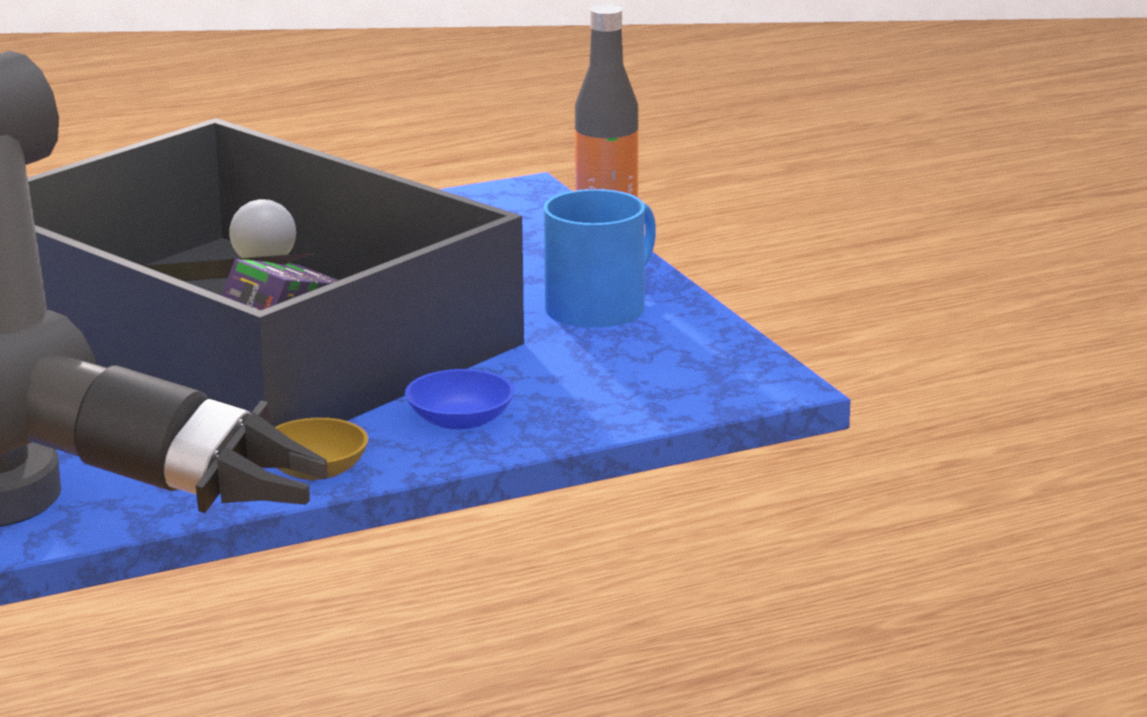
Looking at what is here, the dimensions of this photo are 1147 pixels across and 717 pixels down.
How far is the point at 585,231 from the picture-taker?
232.7 cm

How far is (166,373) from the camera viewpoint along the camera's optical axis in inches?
86.16

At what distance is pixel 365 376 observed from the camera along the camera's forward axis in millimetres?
2188

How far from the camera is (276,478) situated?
1.763 meters

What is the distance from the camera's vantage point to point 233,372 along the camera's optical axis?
83.67 inches

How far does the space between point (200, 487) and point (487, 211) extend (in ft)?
2.001

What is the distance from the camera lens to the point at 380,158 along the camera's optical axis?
4648 mm

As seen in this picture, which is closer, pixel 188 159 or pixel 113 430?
pixel 113 430

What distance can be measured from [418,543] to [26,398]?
153.9 cm

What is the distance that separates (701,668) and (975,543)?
1.525 ft

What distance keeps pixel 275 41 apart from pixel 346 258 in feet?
9.591

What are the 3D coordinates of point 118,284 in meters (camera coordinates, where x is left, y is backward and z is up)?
(0.375, -2.196, 0.061)

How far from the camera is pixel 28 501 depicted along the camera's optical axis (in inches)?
79.40

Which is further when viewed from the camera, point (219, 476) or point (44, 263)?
point (44, 263)

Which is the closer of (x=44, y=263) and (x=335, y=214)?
(x=44, y=263)

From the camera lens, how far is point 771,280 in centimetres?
411.1

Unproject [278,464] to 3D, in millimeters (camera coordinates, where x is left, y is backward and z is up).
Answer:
(200, -1799, -72)
